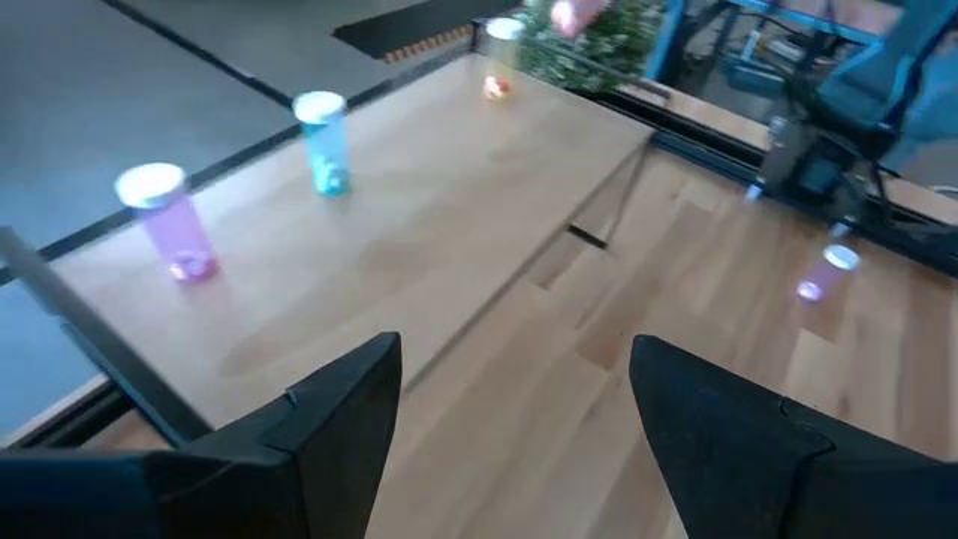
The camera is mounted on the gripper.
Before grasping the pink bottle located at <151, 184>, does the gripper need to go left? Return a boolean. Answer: True
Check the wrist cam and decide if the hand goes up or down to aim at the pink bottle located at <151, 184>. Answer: Judging by the wrist camera, the tool tip reaches alignment with the pink bottle located at <151, 184> by moving up.
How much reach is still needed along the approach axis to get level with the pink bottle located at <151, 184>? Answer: Measured along the approach axis, the fingertips are short of the pink bottle located at <151, 184> by 0.126 metres.
